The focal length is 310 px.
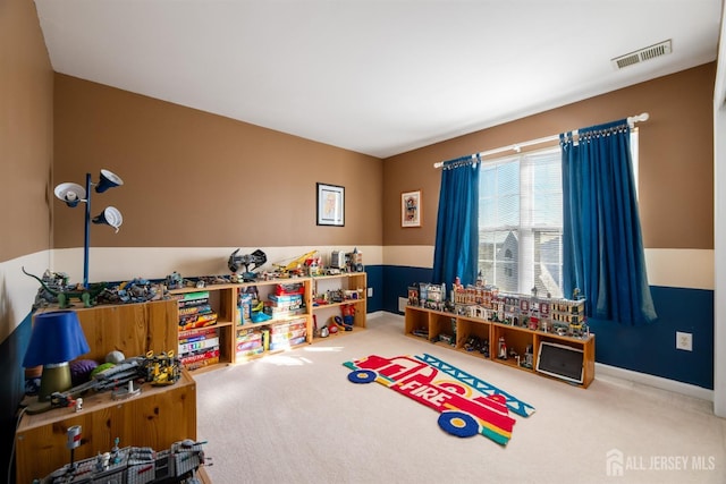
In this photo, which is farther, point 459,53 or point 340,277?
point 340,277

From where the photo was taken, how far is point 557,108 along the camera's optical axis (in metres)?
3.04

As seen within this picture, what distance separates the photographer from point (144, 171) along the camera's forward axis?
2834 mm

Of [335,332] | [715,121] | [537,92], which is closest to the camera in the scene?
[715,121]

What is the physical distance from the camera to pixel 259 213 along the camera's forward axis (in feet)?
11.7

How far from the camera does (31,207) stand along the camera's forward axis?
5.63 feet

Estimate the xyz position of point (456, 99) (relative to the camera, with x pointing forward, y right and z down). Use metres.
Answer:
(2.92, 0.89, -1.36)

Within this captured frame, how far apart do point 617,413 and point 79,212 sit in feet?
14.4

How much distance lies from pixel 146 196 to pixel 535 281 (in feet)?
12.9

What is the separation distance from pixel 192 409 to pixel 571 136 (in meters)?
3.57

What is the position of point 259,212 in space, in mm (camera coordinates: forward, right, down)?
(3578, -1211, -344)

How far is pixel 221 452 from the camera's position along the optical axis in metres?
1.76

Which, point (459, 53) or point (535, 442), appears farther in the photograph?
point (459, 53)

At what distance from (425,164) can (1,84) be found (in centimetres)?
387

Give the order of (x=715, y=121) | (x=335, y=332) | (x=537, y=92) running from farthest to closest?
(x=335, y=332), (x=537, y=92), (x=715, y=121)

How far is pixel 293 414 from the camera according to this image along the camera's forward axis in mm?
2146

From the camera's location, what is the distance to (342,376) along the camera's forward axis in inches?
107

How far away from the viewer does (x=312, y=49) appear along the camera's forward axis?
2.16 meters

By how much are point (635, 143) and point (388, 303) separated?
11.2ft

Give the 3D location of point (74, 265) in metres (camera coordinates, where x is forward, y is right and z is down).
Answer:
(2.52, -2.37, 0.20)

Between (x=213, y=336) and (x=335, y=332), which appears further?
(x=335, y=332)

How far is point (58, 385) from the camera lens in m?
1.22

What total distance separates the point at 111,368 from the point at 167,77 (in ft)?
7.64
